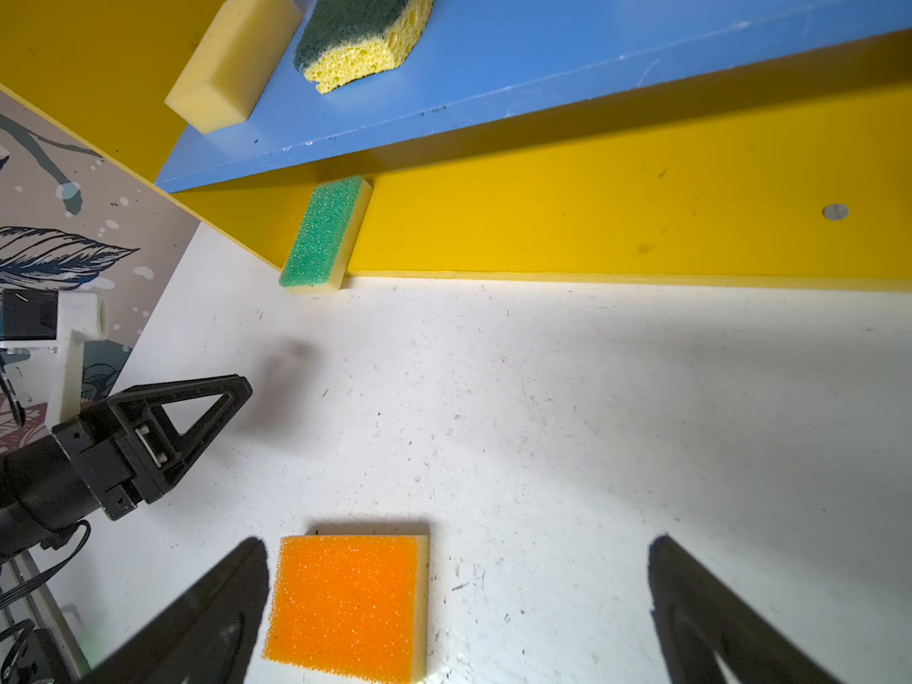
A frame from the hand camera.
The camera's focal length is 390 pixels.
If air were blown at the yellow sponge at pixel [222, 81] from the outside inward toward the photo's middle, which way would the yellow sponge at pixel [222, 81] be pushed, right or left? right
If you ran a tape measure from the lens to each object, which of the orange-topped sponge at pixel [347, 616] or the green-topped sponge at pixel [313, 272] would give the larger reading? the green-topped sponge
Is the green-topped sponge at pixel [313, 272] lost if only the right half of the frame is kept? yes
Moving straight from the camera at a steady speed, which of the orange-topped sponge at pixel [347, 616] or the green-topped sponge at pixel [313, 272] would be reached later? the green-topped sponge
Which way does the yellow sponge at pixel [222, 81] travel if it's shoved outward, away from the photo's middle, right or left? left
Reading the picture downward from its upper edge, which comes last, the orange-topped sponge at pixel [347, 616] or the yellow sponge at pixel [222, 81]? the orange-topped sponge
